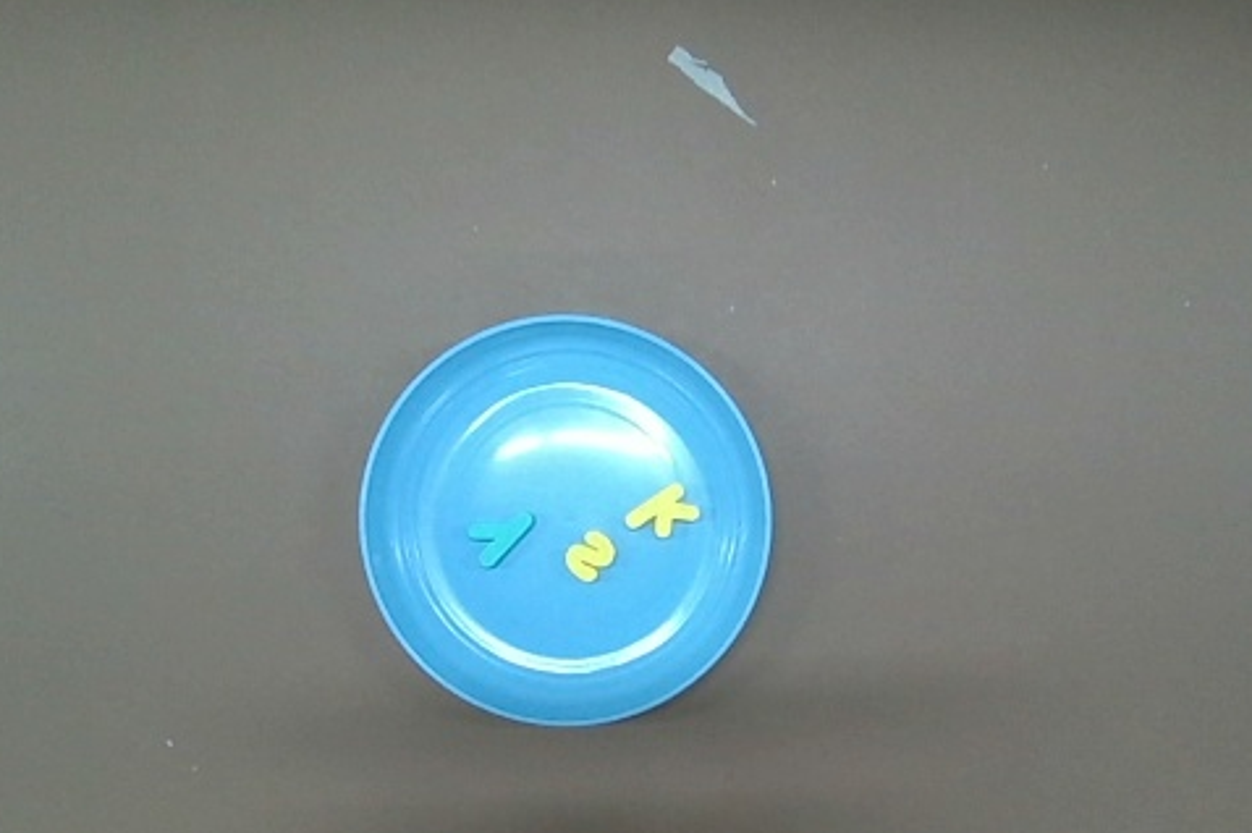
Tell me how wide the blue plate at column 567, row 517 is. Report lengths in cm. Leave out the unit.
19.6
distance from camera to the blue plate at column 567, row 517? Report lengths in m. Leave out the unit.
0.503
